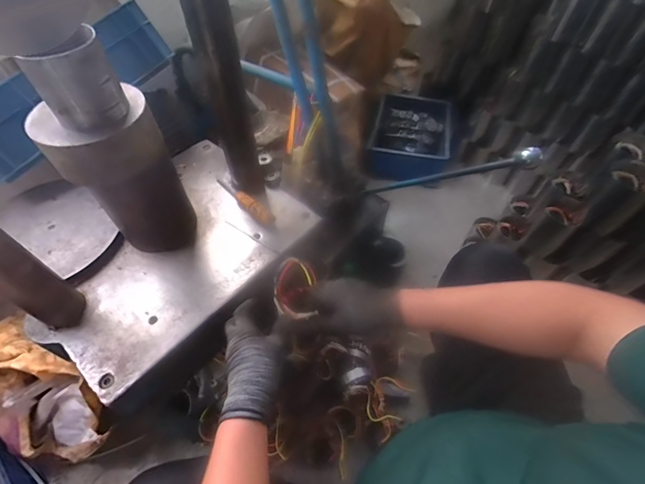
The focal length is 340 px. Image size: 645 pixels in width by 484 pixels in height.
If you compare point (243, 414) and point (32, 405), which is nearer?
point (243, 414)

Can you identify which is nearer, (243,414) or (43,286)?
(243,414)

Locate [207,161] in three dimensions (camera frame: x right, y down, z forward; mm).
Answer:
(-259, -181, 764)

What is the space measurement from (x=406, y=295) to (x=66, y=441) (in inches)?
32.53

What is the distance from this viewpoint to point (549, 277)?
33.05 inches

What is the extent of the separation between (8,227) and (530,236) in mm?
1082

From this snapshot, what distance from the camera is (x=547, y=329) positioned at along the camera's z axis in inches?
16.16

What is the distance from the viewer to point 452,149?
4.361 feet

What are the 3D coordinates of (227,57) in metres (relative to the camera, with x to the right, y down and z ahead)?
(-0.140, -0.273, 0.501)

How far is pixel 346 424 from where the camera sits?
2.435 ft

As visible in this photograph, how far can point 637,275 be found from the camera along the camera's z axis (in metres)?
0.713

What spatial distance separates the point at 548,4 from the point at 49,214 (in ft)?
4.851

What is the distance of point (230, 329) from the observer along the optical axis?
498 millimetres

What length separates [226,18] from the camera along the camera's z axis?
18.42 inches

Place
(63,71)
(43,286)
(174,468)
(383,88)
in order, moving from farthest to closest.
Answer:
(383,88), (43,286), (174,468), (63,71)

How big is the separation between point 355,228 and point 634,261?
579mm

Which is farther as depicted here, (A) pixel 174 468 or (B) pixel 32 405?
(B) pixel 32 405

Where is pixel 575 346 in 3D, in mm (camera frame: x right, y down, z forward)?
(297, 123, 398)

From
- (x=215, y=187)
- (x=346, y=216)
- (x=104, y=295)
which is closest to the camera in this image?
(x=104, y=295)

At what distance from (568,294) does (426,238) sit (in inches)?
29.23

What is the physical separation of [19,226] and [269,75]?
22.74 inches

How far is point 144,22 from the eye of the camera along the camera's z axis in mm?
671

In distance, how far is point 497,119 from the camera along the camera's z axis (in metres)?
1.164
